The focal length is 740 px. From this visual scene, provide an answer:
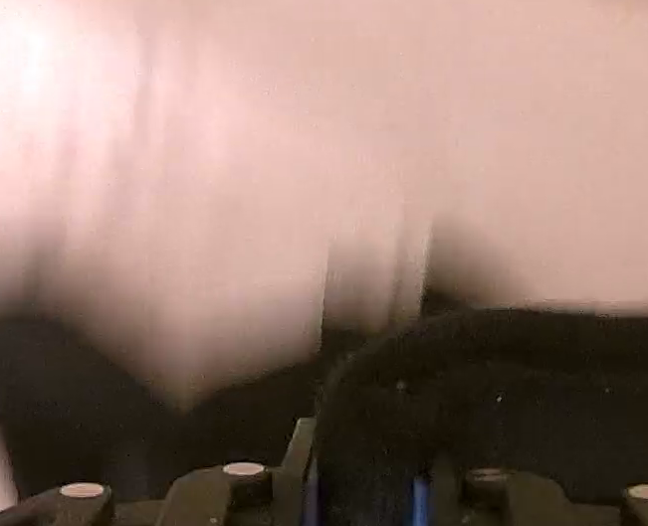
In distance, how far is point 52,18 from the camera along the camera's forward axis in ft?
1.978

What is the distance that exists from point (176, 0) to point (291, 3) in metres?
0.134

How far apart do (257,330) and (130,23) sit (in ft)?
1.056

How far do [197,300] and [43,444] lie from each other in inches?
5.85

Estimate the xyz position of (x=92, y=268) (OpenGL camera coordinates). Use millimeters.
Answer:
(-153, -4, -474)

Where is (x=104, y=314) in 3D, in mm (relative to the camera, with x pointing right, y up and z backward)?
(-138, -32, -450)

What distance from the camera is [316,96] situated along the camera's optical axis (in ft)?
2.148

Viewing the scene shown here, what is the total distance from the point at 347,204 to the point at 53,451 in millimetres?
301

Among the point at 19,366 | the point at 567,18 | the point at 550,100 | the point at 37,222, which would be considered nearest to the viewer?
the point at 19,366

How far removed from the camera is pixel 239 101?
0.618 meters

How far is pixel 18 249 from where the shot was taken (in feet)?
1.530

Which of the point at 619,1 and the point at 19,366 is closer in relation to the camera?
the point at 19,366

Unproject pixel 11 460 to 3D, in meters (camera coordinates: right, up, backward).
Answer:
(-0.168, -0.105, -0.362)

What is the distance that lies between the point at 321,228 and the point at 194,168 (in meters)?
0.109

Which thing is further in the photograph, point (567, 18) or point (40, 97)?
point (567, 18)

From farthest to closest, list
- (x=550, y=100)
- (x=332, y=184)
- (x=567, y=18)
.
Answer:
(x=567, y=18)
(x=550, y=100)
(x=332, y=184)

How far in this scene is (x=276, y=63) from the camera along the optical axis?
673 millimetres

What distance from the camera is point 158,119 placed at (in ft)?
1.903

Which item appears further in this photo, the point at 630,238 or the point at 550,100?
the point at 550,100

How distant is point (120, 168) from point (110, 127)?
0.142ft

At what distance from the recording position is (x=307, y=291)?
50.4cm

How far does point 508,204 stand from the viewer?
24.08 inches

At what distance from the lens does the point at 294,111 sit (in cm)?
63.2
